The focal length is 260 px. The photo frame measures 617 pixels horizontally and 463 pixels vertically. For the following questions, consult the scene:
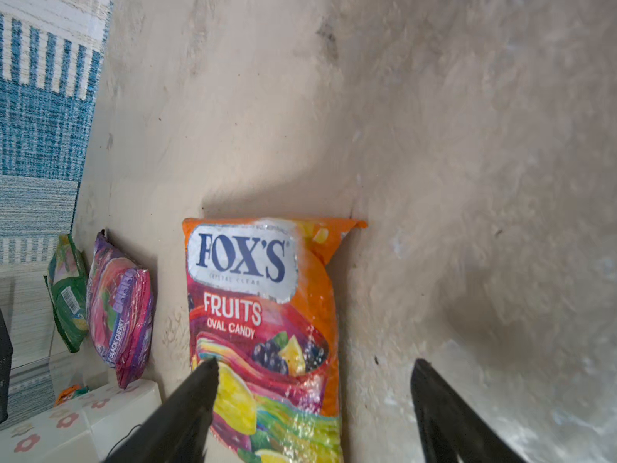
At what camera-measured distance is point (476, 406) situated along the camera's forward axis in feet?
0.333

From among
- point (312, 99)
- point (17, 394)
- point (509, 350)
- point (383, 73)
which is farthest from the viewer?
point (17, 394)

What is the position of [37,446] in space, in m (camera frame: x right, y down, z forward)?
(-0.220, 0.163, 0.217)

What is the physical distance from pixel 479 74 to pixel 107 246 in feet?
1.220

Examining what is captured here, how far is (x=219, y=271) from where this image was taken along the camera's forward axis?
150mm

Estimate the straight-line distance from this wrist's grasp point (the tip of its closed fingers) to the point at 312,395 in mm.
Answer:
29

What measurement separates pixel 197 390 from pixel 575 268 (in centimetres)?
12.4

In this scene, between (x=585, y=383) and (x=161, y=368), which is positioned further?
(x=161, y=368)

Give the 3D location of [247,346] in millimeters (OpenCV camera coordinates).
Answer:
(-33, 58, 142)

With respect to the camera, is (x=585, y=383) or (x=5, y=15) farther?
(x=5, y=15)

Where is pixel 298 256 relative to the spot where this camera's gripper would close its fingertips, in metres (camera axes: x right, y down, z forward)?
(-0.005, -0.039, 0.021)

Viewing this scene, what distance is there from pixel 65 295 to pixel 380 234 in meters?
0.469

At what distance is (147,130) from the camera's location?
256 millimetres

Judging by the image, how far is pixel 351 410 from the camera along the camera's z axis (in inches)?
5.39

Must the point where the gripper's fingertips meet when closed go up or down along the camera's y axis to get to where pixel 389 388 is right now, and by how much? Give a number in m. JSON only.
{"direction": "down", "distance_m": 0.020}

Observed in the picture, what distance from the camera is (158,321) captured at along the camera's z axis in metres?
0.272

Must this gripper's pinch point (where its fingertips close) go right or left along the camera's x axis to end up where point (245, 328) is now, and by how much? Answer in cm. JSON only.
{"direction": "left", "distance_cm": 3.5}

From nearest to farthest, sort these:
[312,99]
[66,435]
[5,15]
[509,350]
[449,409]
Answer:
1. [449,409]
2. [509,350]
3. [312,99]
4. [66,435]
5. [5,15]

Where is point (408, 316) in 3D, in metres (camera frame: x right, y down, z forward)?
(0.045, 0.035, 0.115)

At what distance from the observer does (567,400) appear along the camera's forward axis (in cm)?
8.5

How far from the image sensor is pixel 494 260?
0.095 m

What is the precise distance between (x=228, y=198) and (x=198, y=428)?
0.133 metres

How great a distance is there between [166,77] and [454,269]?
262 millimetres

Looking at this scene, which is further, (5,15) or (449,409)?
(5,15)

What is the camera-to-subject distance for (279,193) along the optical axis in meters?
0.157

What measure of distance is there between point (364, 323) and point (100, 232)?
0.364 metres

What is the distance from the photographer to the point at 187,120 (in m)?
0.212
